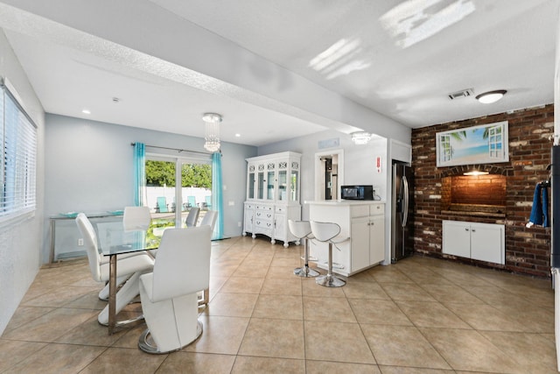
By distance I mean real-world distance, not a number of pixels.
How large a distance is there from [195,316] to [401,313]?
6.62ft

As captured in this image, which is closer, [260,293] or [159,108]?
[260,293]

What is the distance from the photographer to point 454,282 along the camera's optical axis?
10.9ft

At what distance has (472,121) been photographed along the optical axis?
410 cm

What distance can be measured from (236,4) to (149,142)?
4.27 m

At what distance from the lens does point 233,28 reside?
192 centimetres

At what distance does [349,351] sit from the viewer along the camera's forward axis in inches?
74.9

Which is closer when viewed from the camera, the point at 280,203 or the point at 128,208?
the point at 128,208

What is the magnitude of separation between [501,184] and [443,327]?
10.4 feet

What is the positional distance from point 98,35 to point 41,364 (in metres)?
2.28

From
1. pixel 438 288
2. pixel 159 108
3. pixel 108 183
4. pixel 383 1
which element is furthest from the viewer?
pixel 108 183

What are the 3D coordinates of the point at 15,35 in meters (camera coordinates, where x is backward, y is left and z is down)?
(-2.04, 2.23, -1.27)

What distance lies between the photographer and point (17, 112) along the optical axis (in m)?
2.48

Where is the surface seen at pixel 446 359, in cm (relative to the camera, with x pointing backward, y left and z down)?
(-182, -125, 129)

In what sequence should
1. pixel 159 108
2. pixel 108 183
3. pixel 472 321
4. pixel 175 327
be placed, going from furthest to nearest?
pixel 108 183 > pixel 159 108 > pixel 472 321 > pixel 175 327

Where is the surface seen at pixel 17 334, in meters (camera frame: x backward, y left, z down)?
(-2.09, 2.26, 1.26)

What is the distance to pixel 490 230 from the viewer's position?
3850 mm

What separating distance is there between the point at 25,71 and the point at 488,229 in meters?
6.51

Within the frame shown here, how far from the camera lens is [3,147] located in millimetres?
2115

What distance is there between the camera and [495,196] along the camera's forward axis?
13.7 feet

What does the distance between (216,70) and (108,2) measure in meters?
0.76

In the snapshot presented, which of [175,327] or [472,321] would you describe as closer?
[175,327]

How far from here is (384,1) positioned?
5.34 feet
